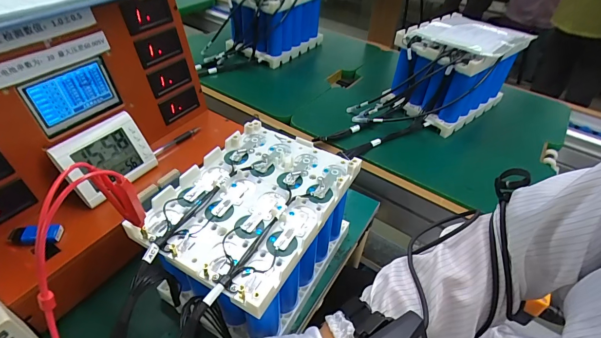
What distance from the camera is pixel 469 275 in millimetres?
337

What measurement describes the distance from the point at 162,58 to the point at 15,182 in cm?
26.3

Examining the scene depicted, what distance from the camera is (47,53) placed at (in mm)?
408

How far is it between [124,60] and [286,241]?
361 mm

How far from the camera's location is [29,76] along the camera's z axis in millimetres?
403

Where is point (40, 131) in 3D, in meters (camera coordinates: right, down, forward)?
(-0.333, -0.048, 0.431)

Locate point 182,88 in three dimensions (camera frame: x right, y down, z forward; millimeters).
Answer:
(-205, -140, 587)

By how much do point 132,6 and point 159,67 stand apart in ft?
0.31

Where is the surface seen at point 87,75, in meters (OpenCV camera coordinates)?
(-0.291, -0.127, 0.459)

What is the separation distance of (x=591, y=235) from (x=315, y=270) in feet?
1.02

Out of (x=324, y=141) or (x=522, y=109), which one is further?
(x=522, y=109)

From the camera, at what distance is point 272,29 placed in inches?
32.54

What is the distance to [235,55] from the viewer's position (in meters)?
0.86

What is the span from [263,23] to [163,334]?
68.5 centimetres

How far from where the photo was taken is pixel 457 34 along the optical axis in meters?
0.69

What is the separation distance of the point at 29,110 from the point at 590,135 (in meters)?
1.10

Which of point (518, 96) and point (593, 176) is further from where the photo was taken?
point (518, 96)

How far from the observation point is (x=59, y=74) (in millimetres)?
430

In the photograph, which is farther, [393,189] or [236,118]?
[236,118]

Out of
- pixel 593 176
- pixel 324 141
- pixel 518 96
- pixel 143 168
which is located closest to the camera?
pixel 593 176

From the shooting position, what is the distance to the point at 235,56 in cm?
86.3

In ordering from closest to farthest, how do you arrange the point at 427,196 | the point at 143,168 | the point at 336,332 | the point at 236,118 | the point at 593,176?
the point at 593,176 → the point at 336,332 → the point at 143,168 → the point at 427,196 → the point at 236,118

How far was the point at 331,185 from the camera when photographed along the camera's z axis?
0.42 meters
